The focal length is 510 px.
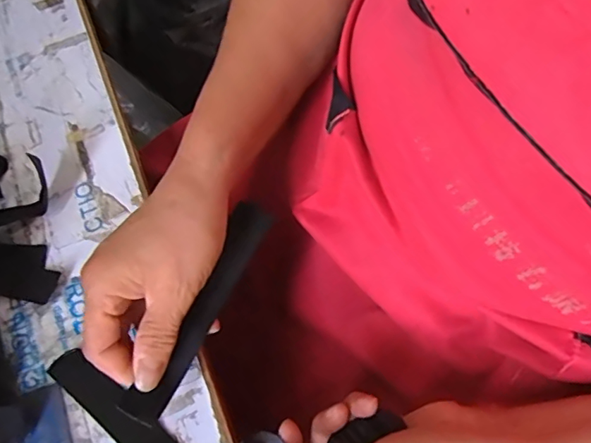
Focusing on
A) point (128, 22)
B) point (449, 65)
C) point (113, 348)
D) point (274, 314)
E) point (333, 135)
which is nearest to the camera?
point (449, 65)

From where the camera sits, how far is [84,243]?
362 millimetres

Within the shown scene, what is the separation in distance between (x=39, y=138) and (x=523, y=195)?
34.5 centimetres

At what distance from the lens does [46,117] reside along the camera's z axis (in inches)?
15.80

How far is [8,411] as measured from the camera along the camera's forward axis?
302 millimetres

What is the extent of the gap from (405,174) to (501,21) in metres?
0.12

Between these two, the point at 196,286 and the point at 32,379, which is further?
the point at 32,379

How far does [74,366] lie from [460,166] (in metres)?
0.27

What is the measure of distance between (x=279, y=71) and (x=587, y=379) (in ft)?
0.87

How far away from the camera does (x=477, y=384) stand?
0.33 meters

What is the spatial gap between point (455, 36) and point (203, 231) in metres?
0.16

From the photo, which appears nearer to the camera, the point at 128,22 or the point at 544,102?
the point at 544,102

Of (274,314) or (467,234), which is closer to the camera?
(467,234)

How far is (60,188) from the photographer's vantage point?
38.2 centimetres

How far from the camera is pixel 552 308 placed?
276 millimetres

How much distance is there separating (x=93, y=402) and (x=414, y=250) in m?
0.22

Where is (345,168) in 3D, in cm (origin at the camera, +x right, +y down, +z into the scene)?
(3.2, -3.4, 32.6)

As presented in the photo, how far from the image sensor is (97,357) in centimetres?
28.5

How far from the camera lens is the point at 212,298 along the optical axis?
0.31m

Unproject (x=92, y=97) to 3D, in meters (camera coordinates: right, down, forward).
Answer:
(-0.163, -0.099, 0.409)

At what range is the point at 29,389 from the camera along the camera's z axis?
326 millimetres

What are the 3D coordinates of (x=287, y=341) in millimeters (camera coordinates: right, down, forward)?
(-8, 113, 479)

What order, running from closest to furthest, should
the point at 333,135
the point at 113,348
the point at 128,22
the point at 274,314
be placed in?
1. the point at 113,348
2. the point at 333,135
3. the point at 274,314
4. the point at 128,22
